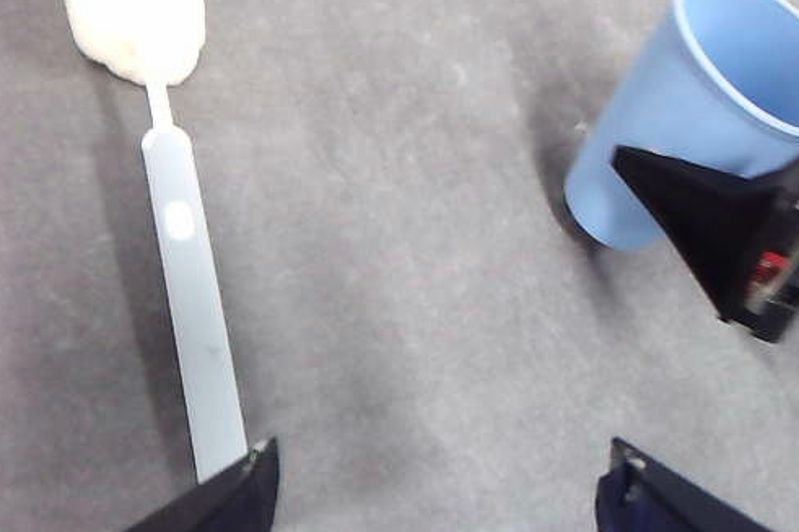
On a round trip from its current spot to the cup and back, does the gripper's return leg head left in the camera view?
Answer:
yes
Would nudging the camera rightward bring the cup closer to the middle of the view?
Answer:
yes
